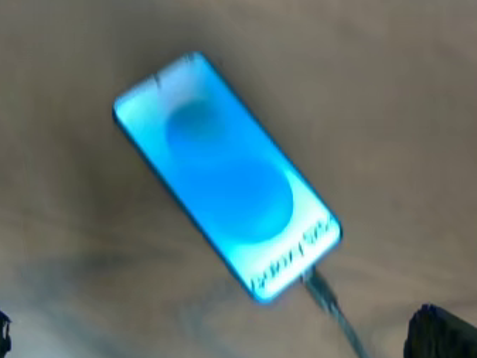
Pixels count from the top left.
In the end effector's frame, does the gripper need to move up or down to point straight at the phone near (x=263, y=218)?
down

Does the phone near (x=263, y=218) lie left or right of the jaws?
right

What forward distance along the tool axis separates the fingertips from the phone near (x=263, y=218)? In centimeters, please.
17.3

